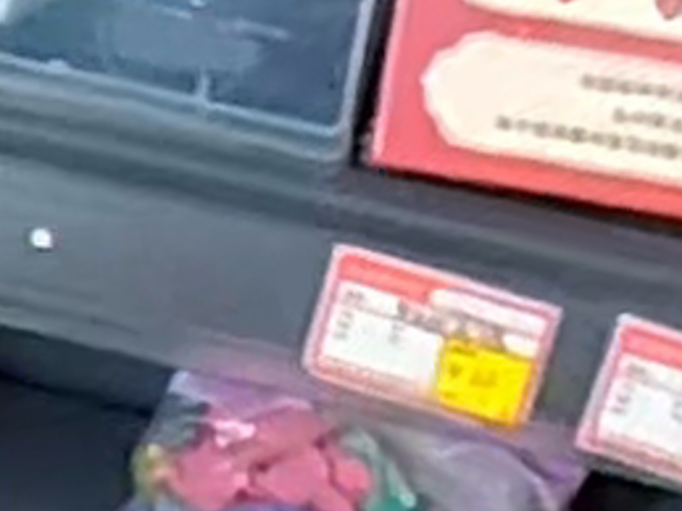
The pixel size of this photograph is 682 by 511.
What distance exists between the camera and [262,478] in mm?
839

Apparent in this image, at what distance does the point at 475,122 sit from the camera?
1.389ft

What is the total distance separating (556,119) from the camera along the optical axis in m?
0.423

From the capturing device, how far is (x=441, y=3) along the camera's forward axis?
0.422 metres

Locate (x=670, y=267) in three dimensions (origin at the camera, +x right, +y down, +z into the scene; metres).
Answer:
(0.073, 0.002, 0.441)

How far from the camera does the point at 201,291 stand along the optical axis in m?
0.455

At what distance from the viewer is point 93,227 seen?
0.449 m

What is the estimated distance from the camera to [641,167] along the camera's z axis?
0.424 m

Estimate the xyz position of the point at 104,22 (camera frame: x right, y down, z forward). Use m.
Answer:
(-0.055, -0.054, 0.439)

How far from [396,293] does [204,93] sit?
64 mm

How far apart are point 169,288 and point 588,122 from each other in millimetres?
105

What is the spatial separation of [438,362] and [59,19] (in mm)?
118

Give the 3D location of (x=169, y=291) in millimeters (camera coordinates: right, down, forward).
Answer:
(-40, 9, 454)

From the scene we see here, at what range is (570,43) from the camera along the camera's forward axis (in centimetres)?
42.1

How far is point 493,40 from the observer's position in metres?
0.422
